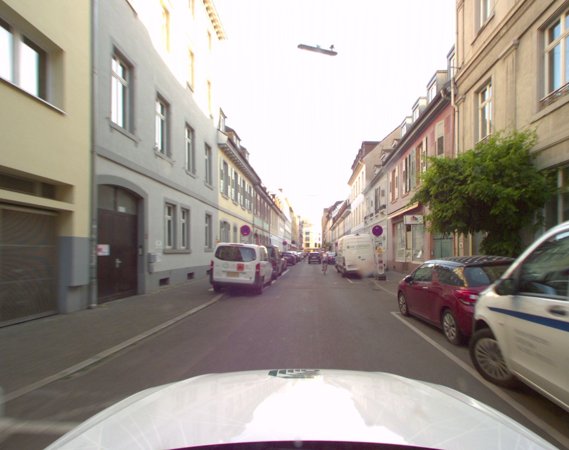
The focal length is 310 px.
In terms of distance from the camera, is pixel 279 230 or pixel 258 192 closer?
pixel 258 192

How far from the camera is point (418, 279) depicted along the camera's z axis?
6.81m

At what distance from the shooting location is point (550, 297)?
2.52m

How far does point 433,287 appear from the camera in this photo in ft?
19.4

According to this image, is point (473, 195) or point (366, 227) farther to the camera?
point (366, 227)

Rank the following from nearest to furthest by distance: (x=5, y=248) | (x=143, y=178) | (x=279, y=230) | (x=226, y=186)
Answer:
(x=5, y=248)
(x=143, y=178)
(x=226, y=186)
(x=279, y=230)

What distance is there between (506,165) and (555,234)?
18.9 feet

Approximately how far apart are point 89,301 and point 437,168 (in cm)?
995

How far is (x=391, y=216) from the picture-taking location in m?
22.0

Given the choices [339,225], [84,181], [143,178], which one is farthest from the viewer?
[339,225]

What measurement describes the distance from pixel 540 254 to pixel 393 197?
69.3ft

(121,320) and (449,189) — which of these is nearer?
(121,320)

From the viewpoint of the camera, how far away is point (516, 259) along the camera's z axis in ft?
10.4

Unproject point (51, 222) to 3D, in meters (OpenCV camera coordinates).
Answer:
(-5.28, -0.03, 7.25)

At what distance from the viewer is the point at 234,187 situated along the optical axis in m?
24.1

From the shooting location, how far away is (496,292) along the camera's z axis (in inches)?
125

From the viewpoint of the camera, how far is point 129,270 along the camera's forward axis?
1023 centimetres

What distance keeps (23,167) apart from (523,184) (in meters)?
10.8

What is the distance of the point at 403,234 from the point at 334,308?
43.0 ft

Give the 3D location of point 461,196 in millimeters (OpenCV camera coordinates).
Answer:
(4675, -718, 8289)

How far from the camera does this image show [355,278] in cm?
1914

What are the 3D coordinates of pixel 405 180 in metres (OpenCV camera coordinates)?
(7.65, -2.71, 19.97)

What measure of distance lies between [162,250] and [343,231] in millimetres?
50246
